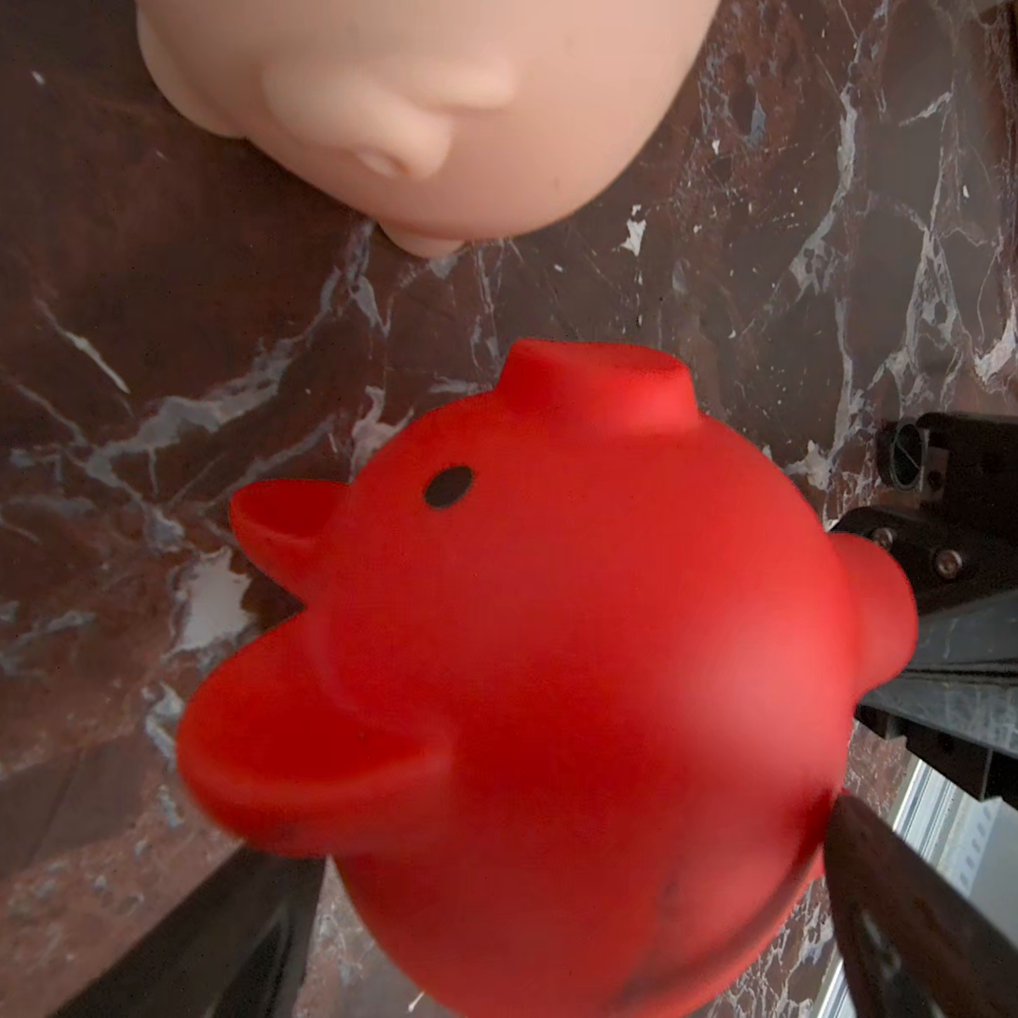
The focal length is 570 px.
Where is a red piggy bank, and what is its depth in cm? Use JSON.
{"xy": [538, 718], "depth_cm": 6.9}
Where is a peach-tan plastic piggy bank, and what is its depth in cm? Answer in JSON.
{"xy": [459, 114], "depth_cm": 7.5}
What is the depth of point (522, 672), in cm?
6.9
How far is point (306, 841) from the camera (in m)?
0.065
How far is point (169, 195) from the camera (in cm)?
11.9
